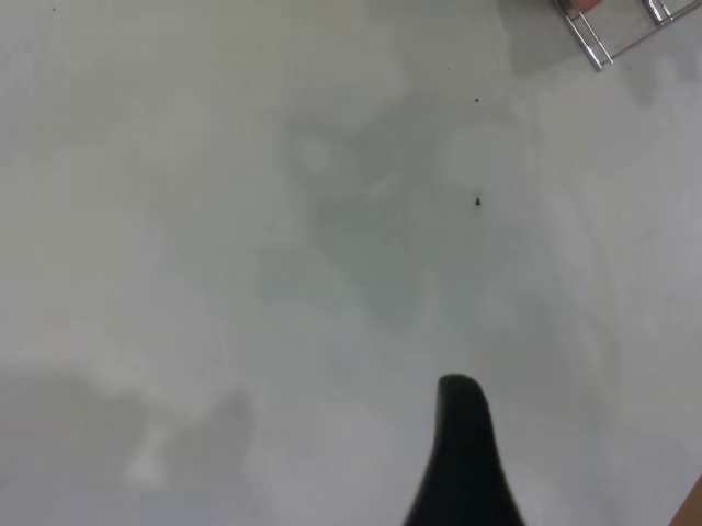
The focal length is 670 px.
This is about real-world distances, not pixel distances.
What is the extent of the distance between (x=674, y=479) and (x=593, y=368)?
9.3 centimetres

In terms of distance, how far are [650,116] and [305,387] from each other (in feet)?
1.093

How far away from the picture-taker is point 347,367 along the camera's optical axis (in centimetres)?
34.6

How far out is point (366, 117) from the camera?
14.97 inches

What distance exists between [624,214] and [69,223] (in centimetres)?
34.9

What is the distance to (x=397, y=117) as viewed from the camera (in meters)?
0.390

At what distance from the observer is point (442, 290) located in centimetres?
38.1

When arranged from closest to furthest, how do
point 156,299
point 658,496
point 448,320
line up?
point 156,299, point 448,320, point 658,496

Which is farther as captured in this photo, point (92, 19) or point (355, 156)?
point (355, 156)

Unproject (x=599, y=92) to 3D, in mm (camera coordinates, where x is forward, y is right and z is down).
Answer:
(472, 168, -125)

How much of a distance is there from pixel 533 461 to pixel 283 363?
0.163 meters

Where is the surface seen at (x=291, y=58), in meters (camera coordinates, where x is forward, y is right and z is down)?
(0.366, -0.036, -0.115)

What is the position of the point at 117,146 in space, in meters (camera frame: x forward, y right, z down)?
(0.315, -0.112, -0.058)

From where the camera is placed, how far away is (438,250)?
38.5 centimetres

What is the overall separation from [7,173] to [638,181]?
392 mm

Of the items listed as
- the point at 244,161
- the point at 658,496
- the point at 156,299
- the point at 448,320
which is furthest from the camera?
the point at 658,496

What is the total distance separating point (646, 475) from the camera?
427mm

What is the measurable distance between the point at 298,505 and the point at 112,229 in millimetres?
155

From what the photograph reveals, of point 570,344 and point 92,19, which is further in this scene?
point 570,344

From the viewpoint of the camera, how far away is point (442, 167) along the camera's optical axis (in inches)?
15.67

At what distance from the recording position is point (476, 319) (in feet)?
1.275

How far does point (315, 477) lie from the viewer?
12.89 inches

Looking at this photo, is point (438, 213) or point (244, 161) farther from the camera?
point (438, 213)
